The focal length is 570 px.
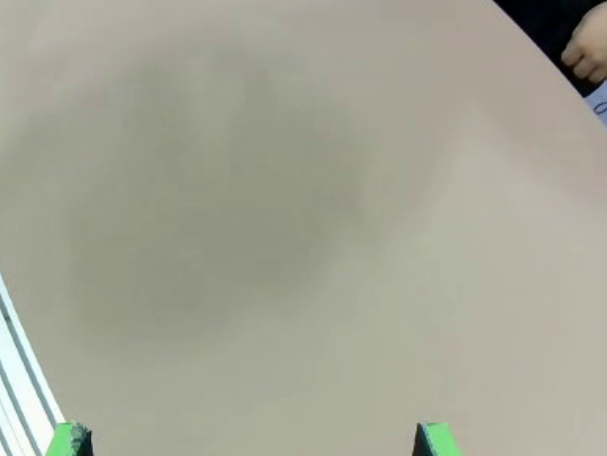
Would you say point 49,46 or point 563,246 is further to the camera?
point 49,46

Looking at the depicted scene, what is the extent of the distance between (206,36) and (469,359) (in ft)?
1.29

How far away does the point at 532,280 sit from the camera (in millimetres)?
476

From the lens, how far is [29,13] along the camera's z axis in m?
0.56

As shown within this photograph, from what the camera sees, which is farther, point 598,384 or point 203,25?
point 203,25

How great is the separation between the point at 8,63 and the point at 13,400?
0.36 meters

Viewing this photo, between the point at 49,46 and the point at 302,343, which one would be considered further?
the point at 49,46

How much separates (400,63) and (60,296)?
390 millimetres

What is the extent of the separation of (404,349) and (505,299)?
0.10m

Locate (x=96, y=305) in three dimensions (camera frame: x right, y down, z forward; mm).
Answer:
(-164, 60, 432)

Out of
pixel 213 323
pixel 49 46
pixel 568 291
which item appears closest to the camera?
pixel 213 323

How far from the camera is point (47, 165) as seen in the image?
0.48 meters

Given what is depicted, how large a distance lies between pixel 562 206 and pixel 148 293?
38.4cm

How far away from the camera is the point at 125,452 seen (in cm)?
38.8

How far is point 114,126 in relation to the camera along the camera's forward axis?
502 millimetres

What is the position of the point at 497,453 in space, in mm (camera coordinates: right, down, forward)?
(159, 173, 413)

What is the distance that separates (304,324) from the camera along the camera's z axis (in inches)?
17.38

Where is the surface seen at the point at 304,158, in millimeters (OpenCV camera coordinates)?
(1, -62, 503)

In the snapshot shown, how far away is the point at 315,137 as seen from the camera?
51.3cm

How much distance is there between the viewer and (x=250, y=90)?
530 millimetres

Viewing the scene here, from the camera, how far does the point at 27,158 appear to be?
483 mm

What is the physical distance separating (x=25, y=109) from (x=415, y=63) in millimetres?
388

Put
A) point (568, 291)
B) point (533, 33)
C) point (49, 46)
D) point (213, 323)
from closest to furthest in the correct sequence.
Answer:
point (213, 323), point (568, 291), point (49, 46), point (533, 33)
